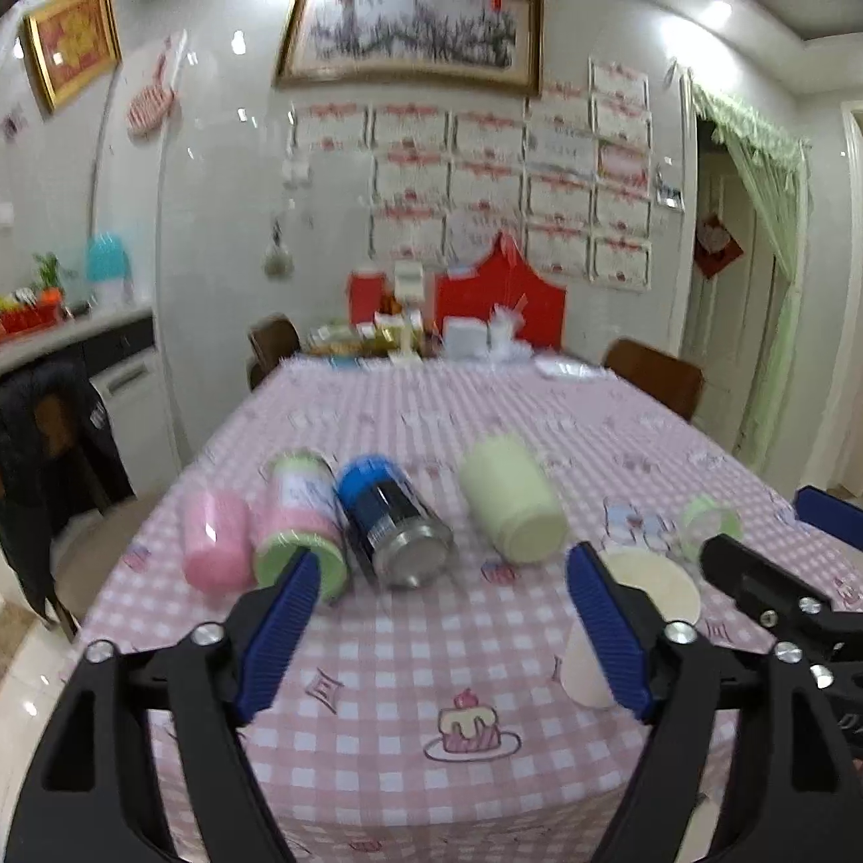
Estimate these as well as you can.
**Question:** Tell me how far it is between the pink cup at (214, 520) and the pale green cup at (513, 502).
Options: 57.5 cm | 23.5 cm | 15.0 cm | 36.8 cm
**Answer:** 23.5 cm

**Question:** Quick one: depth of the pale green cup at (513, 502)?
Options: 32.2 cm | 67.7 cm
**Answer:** 32.2 cm

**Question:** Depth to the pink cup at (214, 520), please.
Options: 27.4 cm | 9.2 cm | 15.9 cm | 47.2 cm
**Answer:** 27.4 cm

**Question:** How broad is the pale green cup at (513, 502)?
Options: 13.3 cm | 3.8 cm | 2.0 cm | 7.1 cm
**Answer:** 7.1 cm

